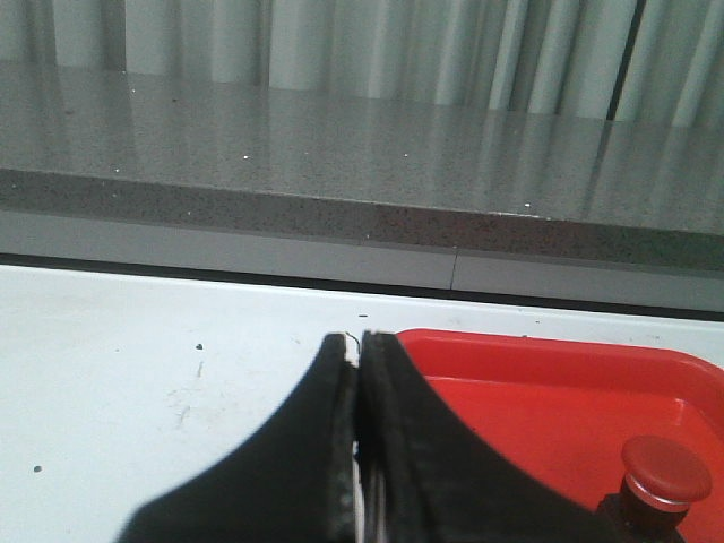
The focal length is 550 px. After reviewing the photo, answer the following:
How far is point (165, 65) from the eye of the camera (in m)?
1.072

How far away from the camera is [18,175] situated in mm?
507

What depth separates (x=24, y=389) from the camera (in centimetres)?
37.9

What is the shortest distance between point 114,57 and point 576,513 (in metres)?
1.207

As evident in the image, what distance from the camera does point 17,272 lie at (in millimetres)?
529

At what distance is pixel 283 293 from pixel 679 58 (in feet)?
3.076

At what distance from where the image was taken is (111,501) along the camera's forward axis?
303 millimetres

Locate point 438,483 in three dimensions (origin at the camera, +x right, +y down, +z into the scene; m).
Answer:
(0.009, 0.029, 0.067)

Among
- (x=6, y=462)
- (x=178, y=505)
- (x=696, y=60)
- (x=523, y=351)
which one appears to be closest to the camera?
(x=178, y=505)

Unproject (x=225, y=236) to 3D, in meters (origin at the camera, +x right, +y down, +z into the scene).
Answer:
(-0.132, -0.009, 0.535)

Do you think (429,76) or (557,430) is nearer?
(557,430)

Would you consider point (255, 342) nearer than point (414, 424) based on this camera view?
No

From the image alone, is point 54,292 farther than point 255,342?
Yes

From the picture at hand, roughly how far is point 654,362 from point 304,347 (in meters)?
0.273

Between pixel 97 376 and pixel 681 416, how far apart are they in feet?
1.403

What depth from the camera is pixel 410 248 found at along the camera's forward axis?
53.9cm

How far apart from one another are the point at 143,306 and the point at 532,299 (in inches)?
14.77

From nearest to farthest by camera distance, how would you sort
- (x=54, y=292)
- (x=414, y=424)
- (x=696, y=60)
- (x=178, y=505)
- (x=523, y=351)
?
(x=178, y=505) → (x=414, y=424) → (x=523, y=351) → (x=54, y=292) → (x=696, y=60)

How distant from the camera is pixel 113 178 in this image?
509 millimetres

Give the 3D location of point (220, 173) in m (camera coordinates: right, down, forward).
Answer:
(-0.142, -0.072, 0.550)

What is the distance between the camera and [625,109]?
3.605ft

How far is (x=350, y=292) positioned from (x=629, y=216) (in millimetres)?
287

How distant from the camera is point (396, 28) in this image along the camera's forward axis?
3.326 ft
